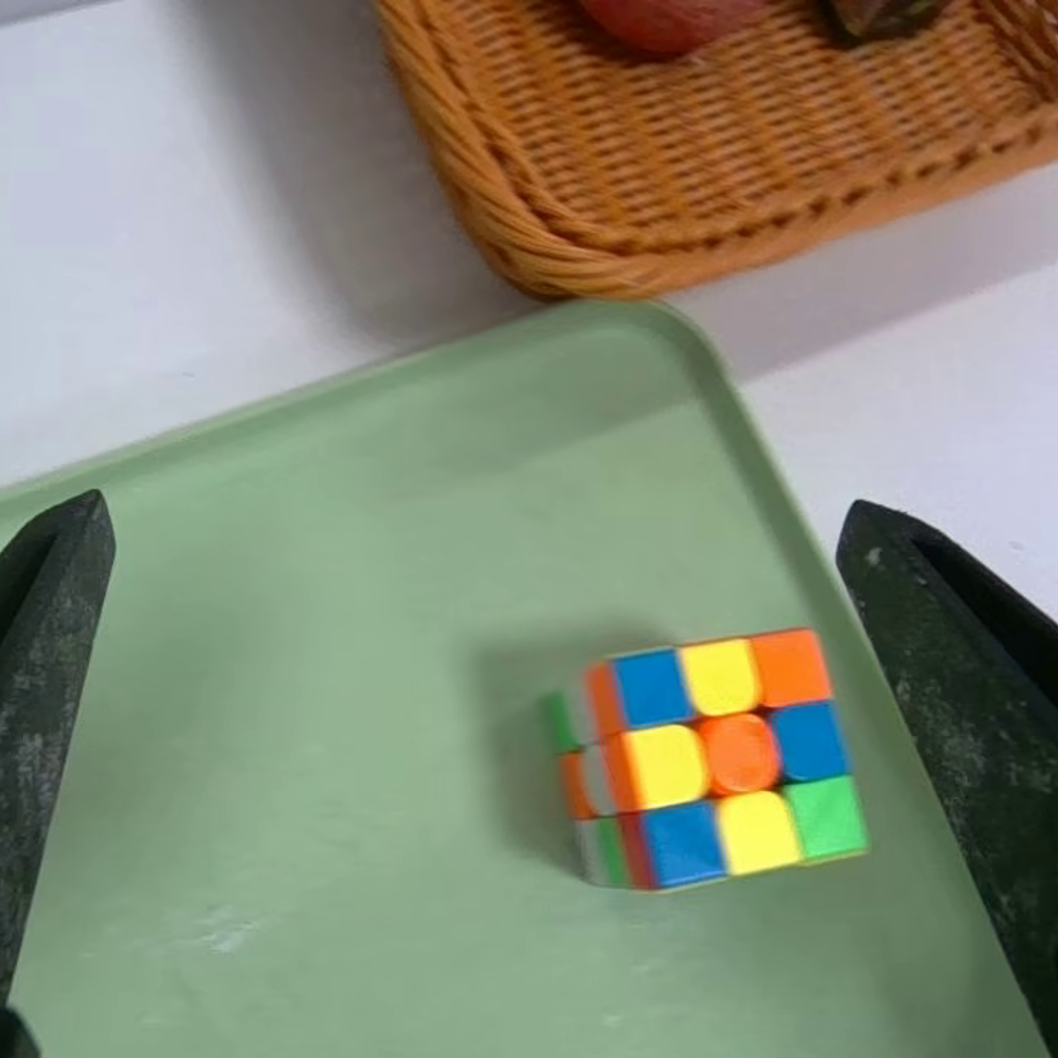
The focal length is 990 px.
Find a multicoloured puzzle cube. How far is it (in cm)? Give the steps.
Position in the image: (706, 776)
Edge pixels: (685, 645), (726, 878)
Span in pixels = sqrt((726 - 685)^2 + (878 - 645)^2) = 237 px
True span ≈ 5.5 cm
Distance from the camera = focal length * true span / span in pixels = 990 * 5.5 / 237 = 23.0 cm
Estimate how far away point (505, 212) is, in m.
0.252
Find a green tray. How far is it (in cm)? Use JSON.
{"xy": [502, 511], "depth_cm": 30.8}
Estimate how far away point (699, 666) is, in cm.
24.4
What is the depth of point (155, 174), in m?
0.332
